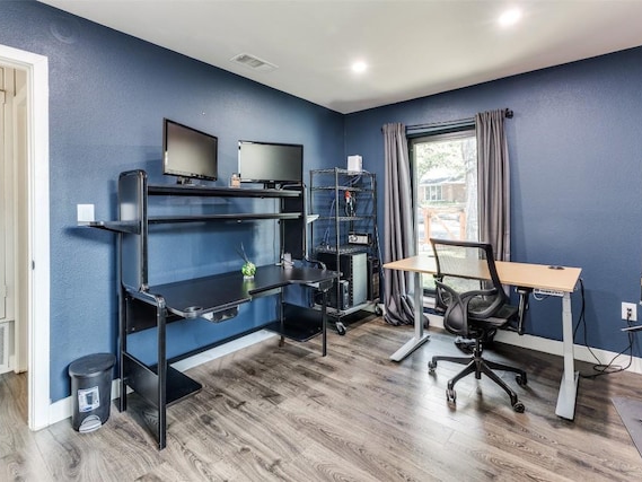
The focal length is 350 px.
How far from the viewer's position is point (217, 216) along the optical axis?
2.34m

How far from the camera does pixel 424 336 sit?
334cm

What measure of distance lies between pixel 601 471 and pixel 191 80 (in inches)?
137

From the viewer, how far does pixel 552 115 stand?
301cm

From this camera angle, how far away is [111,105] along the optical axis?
2.26 metres

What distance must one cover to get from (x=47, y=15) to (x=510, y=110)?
353 cm

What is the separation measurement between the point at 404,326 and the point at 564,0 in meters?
2.90

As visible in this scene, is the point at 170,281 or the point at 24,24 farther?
the point at 170,281

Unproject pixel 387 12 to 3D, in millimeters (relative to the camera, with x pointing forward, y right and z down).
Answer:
(2123, 404, -1387)

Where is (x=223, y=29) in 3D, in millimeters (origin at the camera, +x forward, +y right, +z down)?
(2301, -647, -1404)

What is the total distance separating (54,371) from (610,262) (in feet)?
13.1

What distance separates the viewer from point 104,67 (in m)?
2.23

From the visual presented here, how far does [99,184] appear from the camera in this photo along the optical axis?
2216 millimetres

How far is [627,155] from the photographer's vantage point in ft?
8.88

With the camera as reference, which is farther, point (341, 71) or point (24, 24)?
point (341, 71)

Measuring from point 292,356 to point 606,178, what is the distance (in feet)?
9.56

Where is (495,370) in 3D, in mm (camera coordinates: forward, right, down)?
(2715, 1351, 1005)

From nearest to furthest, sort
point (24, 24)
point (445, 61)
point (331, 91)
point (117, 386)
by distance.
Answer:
point (24, 24) → point (117, 386) → point (445, 61) → point (331, 91)

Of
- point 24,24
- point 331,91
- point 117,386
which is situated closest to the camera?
point 24,24

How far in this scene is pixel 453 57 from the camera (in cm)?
276

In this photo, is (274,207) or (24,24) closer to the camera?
(24,24)

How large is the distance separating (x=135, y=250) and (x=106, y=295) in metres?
0.49

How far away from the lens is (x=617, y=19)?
2.24 meters
